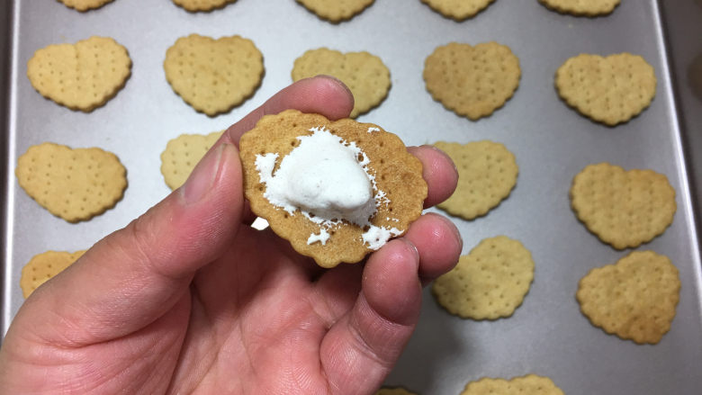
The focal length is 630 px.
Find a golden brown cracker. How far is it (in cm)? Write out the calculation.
Position in the image: (382, 166)
Edge pixels: (241, 158), (421, 205)
Apparent size = sqrt((421 - 241)**2 + (205 - 158)**2) = 186 px
True size ~ 5.0 cm
Distance from the camera = focal length * true size / apparent size = 630 * 5.0 / 186 = 16.9 cm
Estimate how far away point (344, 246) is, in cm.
16.4
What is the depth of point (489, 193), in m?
0.25
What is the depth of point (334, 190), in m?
0.15
